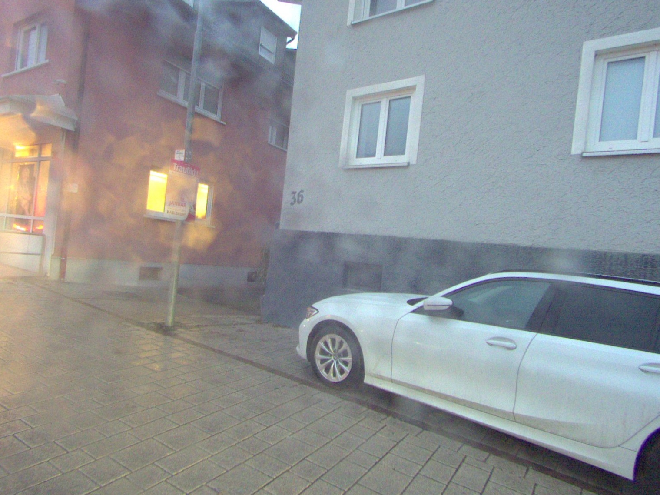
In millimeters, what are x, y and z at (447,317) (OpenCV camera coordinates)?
(999, 572, 3734)

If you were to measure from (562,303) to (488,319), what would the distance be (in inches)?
21.0

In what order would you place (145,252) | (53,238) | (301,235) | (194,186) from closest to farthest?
(194,186) → (301,235) → (53,238) → (145,252)

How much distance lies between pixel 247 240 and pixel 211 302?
4140 millimetres

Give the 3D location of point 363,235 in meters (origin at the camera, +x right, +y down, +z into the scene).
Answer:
(0.52, -0.19, 6.84)

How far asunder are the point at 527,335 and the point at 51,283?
9.59 meters

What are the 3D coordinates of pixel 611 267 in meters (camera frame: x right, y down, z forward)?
(3.07, 0.21, 4.92)

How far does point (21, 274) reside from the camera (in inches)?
361

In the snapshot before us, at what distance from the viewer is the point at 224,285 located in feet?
45.5

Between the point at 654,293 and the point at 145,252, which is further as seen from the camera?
the point at 145,252

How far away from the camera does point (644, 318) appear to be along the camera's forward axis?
3079 mm

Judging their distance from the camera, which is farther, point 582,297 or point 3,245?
point 3,245

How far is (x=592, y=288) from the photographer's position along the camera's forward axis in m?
3.35

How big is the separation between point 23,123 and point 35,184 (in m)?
1.61

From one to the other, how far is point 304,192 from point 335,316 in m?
3.69

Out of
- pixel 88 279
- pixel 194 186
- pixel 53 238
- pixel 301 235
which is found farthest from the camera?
pixel 88 279

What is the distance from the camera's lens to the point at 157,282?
458 inches

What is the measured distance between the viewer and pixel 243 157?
14.2 m

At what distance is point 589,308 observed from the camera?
3284 mm

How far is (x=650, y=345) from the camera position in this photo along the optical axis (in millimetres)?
3003

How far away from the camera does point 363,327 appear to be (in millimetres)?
4203

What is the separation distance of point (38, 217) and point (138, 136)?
3.05m
